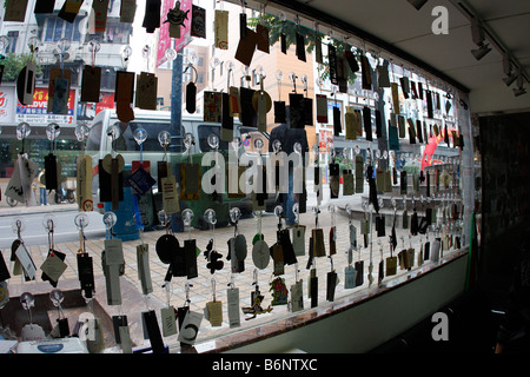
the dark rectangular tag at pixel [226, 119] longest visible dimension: 95 millimeters.
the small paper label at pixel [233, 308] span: 82 millimeters.
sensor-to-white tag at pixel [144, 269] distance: 704 millimeters.
